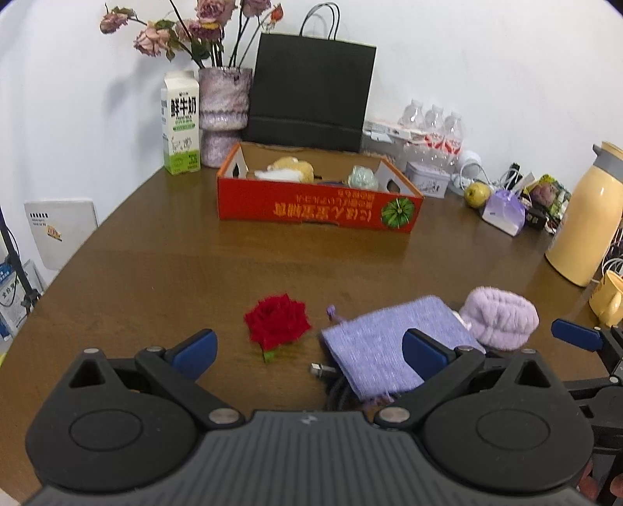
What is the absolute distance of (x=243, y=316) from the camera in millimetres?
287

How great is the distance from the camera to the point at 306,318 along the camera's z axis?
0.259m

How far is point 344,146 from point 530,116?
0.668 metres

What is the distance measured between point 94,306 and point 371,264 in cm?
35.4

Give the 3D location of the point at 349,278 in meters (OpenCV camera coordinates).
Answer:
(0.050, 0.023, 0.361)

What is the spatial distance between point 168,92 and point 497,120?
34.84 inches

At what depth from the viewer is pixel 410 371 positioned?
22.0 cm

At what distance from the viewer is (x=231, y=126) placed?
579 mm

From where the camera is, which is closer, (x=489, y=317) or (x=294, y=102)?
(x=489, y=317)

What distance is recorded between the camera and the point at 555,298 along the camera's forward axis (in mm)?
383

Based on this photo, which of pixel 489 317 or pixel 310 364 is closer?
pixel 310 364

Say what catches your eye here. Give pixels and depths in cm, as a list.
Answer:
- dark brown wooden table [164, 249]: 35.9 cm

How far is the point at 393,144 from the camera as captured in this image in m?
0.624

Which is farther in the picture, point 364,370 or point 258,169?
point 258,169

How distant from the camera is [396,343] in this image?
0.801ft

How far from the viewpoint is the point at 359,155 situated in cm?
61.9

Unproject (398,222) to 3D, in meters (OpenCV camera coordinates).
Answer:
(0.149, -0.062, 0.469)

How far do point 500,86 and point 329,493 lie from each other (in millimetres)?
970
